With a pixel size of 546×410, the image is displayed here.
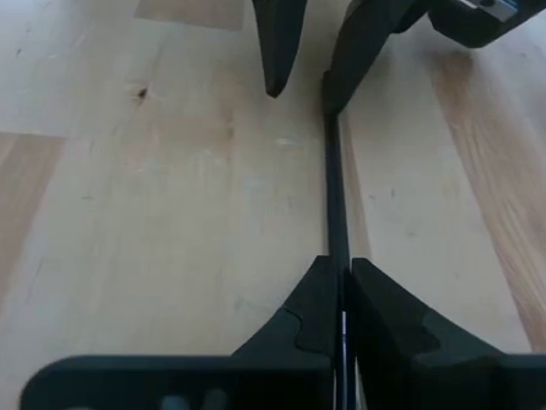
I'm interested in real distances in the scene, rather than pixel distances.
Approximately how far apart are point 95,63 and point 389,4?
0.11m

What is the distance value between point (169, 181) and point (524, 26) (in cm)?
23.2

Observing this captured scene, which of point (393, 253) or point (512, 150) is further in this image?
point (512, 150)

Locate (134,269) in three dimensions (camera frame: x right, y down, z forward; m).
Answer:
(-0.036, 0.017, 0.107)

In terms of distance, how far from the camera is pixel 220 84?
15.5 centimetres

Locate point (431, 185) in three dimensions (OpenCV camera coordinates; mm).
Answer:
(57, -7, 139)

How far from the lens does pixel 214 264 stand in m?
0.11

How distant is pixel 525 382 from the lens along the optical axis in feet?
0.11

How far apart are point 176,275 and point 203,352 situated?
2.2 cm

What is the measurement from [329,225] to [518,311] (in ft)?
0.20

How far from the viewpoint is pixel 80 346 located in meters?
0.09

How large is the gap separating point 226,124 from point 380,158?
5.7 cm

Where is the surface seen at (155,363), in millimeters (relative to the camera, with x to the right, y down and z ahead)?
(-10, 14, 36)

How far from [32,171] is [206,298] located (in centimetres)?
6.5

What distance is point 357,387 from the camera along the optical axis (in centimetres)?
9.3

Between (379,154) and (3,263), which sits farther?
(379,154)

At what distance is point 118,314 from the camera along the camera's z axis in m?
0.10

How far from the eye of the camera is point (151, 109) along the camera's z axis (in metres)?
0.14

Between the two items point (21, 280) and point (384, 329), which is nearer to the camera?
point (384, 329)

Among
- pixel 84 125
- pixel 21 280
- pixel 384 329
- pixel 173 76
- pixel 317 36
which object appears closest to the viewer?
pixel 384 329

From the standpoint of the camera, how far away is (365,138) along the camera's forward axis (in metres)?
0.15

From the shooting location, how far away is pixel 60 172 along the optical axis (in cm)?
12.2

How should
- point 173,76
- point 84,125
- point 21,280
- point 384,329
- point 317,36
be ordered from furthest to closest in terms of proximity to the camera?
point 317,36
point 173,76
point 84,125
point 21,280
point 384,329
